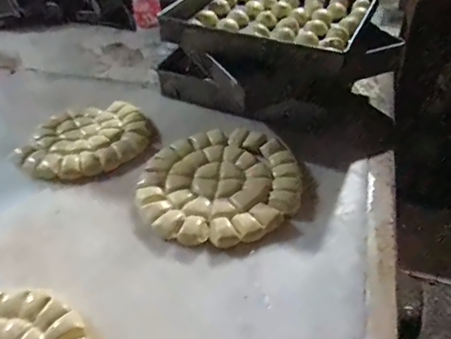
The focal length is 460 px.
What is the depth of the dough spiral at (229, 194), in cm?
88.8
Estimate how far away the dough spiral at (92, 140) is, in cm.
99.2
